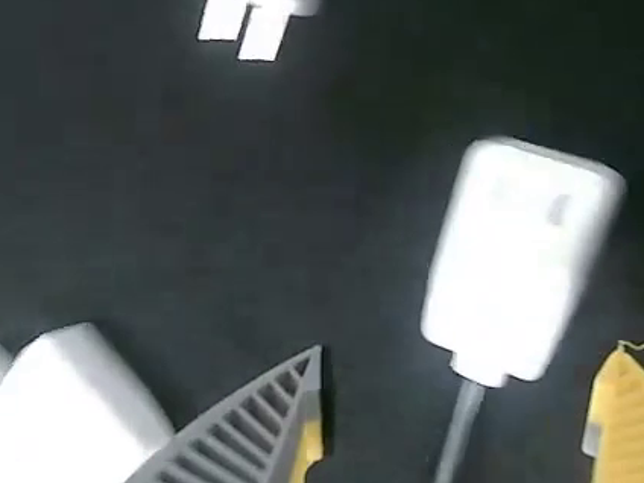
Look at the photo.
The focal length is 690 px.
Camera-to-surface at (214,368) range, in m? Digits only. 0.208
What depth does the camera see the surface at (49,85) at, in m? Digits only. 0.219
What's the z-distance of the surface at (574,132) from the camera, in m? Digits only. 0.157
